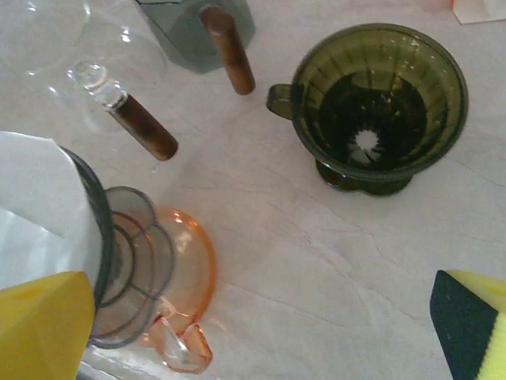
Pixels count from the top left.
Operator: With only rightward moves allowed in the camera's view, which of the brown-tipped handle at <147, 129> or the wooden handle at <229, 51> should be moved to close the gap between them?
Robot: the brown-tipped handle
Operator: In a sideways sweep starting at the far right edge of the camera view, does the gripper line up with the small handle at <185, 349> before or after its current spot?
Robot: after
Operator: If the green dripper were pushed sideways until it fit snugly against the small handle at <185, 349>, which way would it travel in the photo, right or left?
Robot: left
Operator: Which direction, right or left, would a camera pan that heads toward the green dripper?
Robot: right
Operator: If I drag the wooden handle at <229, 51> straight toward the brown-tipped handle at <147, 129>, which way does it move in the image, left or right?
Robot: left
